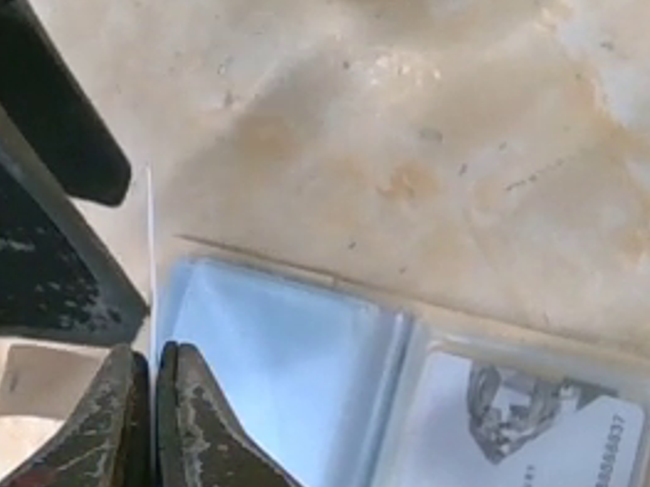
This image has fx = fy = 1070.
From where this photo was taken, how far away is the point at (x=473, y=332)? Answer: 11.0in
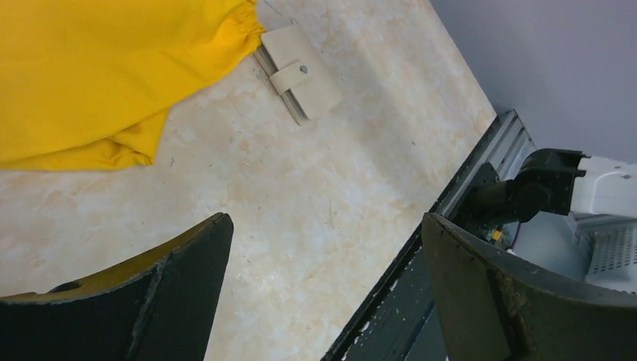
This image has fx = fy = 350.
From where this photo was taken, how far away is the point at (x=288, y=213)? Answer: 14.0in
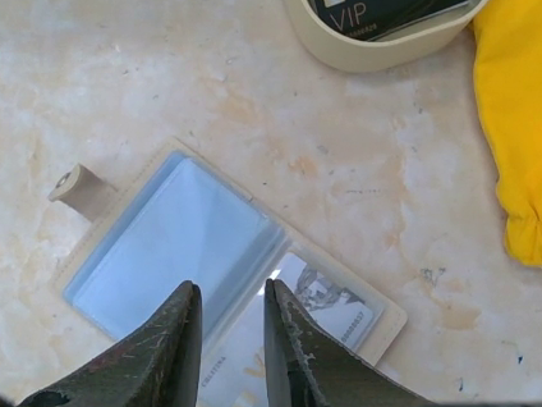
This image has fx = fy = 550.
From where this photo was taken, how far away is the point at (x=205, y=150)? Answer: 11.8in
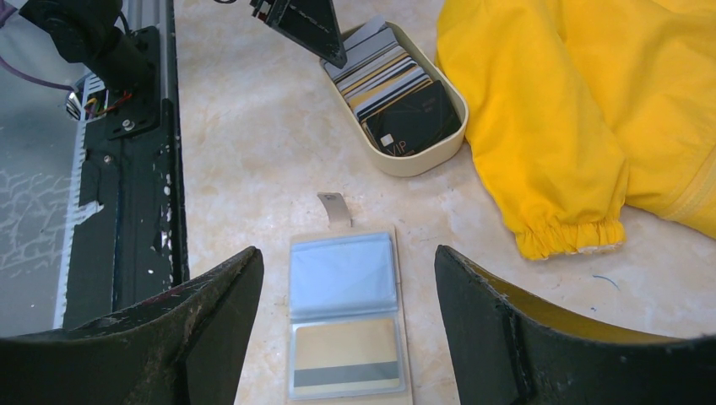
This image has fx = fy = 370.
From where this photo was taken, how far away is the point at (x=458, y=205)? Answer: 13.7in
